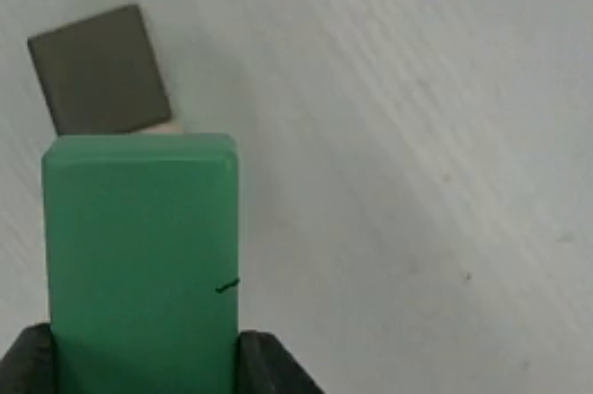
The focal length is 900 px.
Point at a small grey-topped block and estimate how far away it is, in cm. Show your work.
Pixel: (101, 69)
Opposite edges: (47, 97), (157, 60)
Apparent span = √((157 - 47)² + (97 - 60)²) = 116 px
True span ≈ 2.8 cm
Depth = focal length × true span / apparent span = 900 × 2.8 / 116 = 21.7 cm
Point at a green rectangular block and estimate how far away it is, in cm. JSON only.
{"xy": [143, 310], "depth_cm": 14.0}
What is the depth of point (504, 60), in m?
0.267
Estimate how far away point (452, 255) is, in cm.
27.7
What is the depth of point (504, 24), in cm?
26.5
